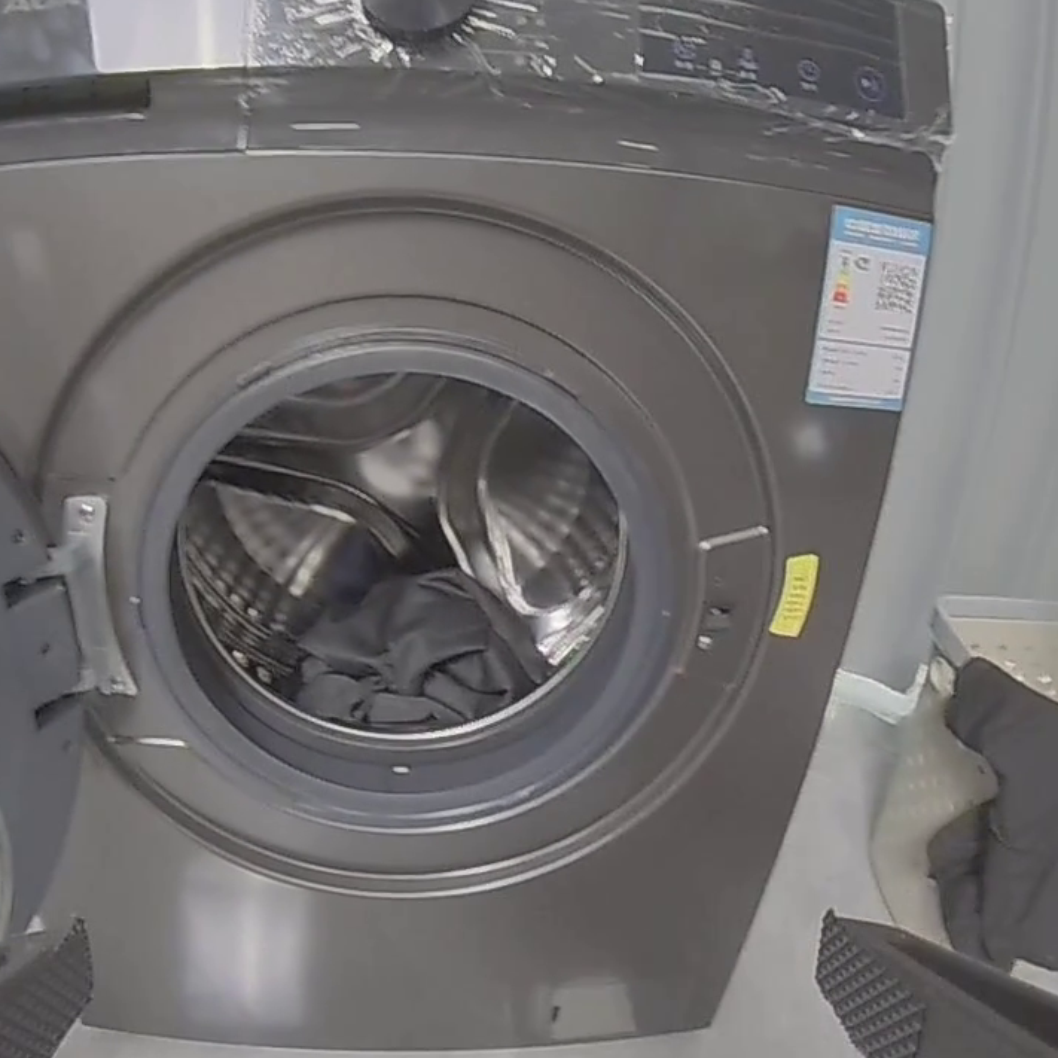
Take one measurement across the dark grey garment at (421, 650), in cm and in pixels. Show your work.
Real size ≈ 19.5 cm
Endpoints: (301, 659), (532, 642)
Size in the image = √((532 − 301)² + (659 − 642)²) = 232 px
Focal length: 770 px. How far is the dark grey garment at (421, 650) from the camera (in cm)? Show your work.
Distance = focal length × real size / size in the image = 770 × 19.5 / 232 = 64.7 cm
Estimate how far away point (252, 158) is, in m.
0.351
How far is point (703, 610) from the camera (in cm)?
47.1
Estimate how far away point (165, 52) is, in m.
0.320
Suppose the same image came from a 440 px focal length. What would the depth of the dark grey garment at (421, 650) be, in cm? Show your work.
Distance = focal length × real size / size in the image = 440 × 19.5 / 232 = 37.0 cm
